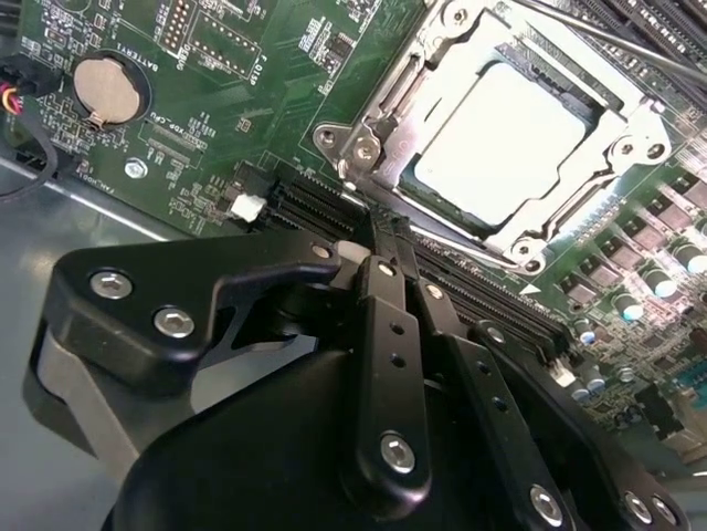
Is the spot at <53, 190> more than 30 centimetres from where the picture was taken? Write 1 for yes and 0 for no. 0
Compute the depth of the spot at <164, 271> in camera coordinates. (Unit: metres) 0.079
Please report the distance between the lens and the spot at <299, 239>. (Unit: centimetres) 11.2
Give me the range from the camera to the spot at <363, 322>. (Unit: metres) 0.092
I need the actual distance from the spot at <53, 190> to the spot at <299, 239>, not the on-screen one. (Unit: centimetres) 10.2
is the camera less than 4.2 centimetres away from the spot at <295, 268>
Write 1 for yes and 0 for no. 0
